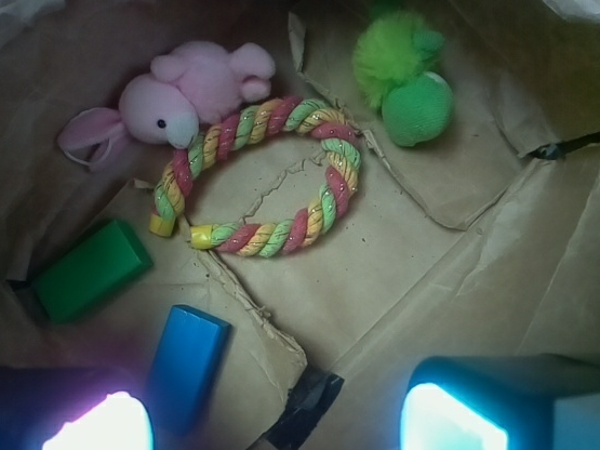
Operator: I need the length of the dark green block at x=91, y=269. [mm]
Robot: 71 mm.
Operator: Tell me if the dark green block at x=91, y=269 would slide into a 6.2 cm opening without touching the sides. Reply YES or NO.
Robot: YES.
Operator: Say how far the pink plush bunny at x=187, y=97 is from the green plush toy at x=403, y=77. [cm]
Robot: 11.7 cm.
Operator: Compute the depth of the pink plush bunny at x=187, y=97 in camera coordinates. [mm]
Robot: 194 mm.
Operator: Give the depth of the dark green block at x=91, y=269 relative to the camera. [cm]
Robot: 21.3 cm.
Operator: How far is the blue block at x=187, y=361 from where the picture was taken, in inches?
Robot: 8.2 in.
